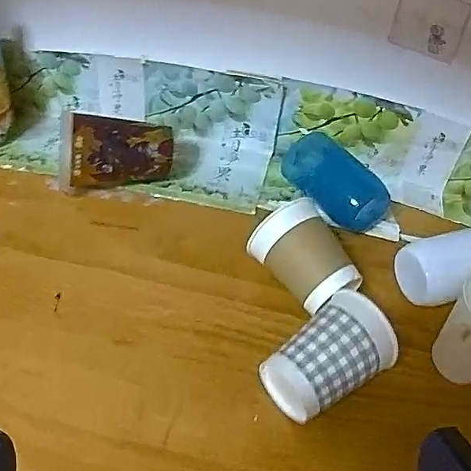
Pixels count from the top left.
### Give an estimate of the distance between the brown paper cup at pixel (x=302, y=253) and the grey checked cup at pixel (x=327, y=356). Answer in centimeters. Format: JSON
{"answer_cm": 9.8}

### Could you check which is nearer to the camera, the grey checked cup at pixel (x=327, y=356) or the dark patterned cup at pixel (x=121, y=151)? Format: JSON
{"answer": "grey checked cup"}

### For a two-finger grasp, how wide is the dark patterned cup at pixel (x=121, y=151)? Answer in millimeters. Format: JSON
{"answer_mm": 70}

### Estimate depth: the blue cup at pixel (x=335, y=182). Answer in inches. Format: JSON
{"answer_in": 17.9}

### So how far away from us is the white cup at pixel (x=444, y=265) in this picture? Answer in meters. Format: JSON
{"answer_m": 0.395}

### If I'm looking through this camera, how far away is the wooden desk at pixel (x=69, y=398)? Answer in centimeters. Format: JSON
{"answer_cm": 35.3}

